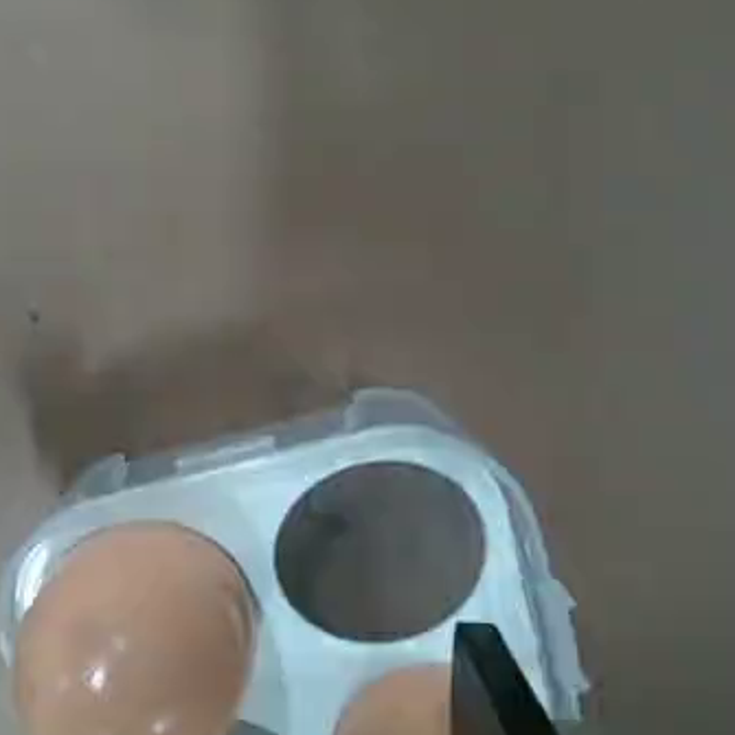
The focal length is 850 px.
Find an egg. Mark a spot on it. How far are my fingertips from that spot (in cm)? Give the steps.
Where the fingertips would meet: at (211, 639), depth: about 15.6 cm
Egg: at (137, 637), depth: about 14.1 cm
Ahead = object depth - fingertip depth = 14.1 - 15.6 = -1.5 cm
Right of the fingertips: about -1.2 cm
Down from the fingertips: about -0.5 cm
Straight-line distance = sqrt(ahead^2 + right^2 + down^2) = sqrt((-1.5)^2 + (-1.2)^2 + (-0.5)^2) = 2.0 cm
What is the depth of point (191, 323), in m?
0.185
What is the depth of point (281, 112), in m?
0.175
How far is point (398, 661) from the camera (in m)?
0.174
